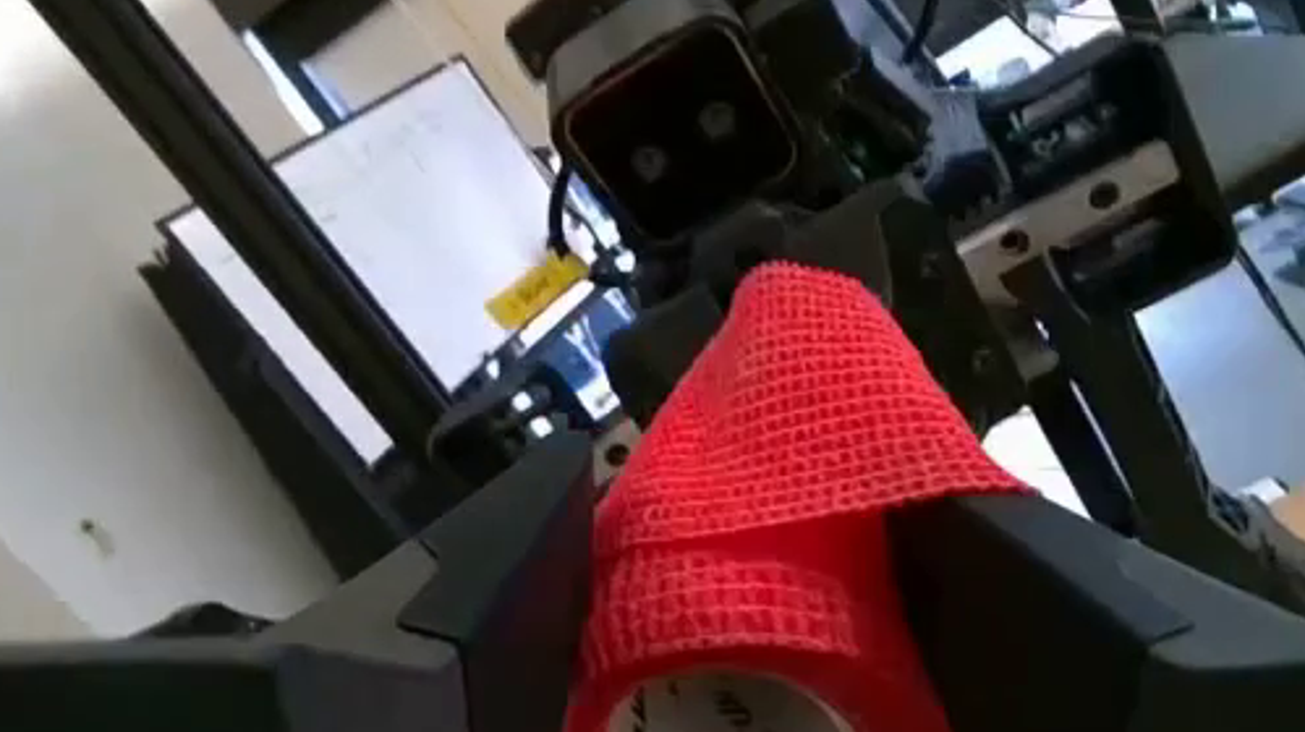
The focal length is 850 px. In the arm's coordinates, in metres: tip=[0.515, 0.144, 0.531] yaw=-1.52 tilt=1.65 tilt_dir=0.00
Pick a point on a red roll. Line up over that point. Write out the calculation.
Red roll: pixel (770, 424)
Where the gripper would land: (747, 465)
Gap right in the image ≈ 0.007 m
Gap up in the image ≈ -0.006 m (measured parallel to the ground, though from here the point appears above the landing spot)
Image right, in the arm's axes = (cos(yaw), sin(yaw)) = (cos(-1.52), sin(-1.52)) = (0.051, -0.999)
Image up, in the arm's axes = (-sin(yaw), cos(yaw)) = (0.999, 0.051)
Move = gap right · image right + gap up · image up = 0.007 · (0.051, -0.999) + (-0.006) · (0.999, 0.051) = (-0.006, -0.007) m
Goal = tip + move = (0.515, 0.144) + (-0.006, -0.007) = (0.509, 0.137) m
Distance to move = √((-0.006)² + (-0.007)²) = 0.009 m
Lined up to begin with (within 0.02 m)? 0.009 < 0.02, so yes
